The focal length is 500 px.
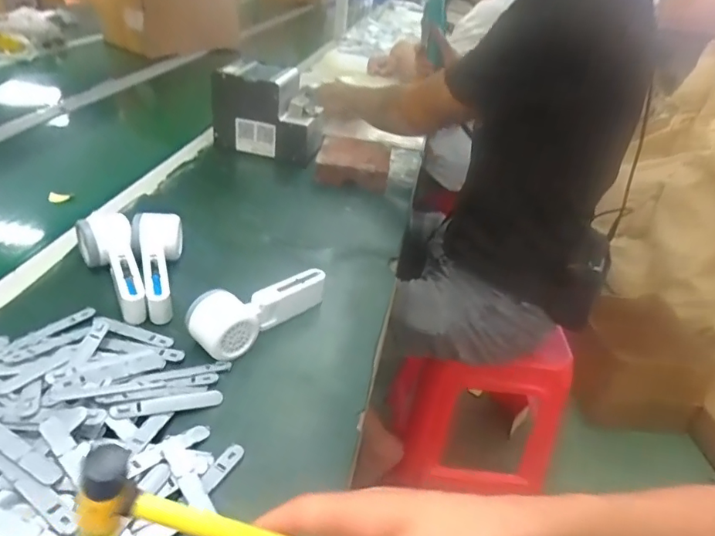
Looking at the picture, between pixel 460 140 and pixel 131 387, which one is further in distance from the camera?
pixel 460 140

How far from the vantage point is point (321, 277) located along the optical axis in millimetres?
602

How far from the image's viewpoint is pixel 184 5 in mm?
1552

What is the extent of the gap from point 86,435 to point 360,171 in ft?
1.999

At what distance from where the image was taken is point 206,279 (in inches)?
27.36

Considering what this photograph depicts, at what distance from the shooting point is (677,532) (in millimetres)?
313

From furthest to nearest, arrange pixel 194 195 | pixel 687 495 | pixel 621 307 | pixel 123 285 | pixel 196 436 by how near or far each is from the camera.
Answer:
pixel 621 307 > pixel 194 195 > pixel 123 285 > pixel 196 436 > pixel 687 495

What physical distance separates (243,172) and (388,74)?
0.933 m

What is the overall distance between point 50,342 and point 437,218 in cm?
85.2

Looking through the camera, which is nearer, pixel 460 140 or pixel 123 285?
pixel 123 285

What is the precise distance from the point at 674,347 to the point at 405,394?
2.731ft

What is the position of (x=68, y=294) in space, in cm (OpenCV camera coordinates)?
(-33.5, 3.1, 58.4)

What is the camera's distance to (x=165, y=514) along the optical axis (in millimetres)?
277

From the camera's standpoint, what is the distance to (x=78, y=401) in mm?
419

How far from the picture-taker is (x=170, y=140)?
6.043ft

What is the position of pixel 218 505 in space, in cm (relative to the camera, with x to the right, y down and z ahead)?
(-10.6, 18.1, 38.4)

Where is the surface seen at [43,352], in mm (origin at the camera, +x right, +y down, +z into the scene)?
(-298, 80, 478)

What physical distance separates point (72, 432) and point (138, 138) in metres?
1.664

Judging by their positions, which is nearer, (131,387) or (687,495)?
(687,495)

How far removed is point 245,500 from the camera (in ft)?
1.293

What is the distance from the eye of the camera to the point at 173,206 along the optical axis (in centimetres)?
75.2

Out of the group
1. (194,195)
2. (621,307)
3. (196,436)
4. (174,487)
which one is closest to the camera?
(174,487)

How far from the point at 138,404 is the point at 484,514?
304mm
